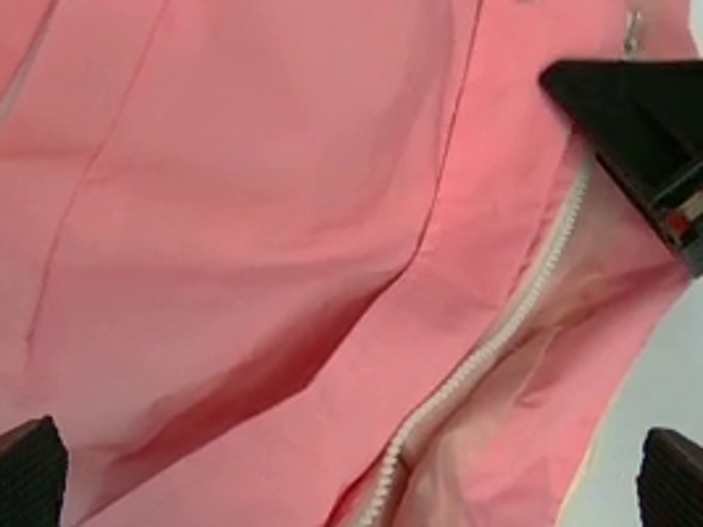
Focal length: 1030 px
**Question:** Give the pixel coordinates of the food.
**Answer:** not visible

**Question:** Where in the image do you see the jacket, and how far from the camera (in millimeters)?
**Answer:** (77, 77), 322 mm

**Question:** How far back from the lens is the spot at pixel (699, 375) in millimeters?
**Answer:** 647

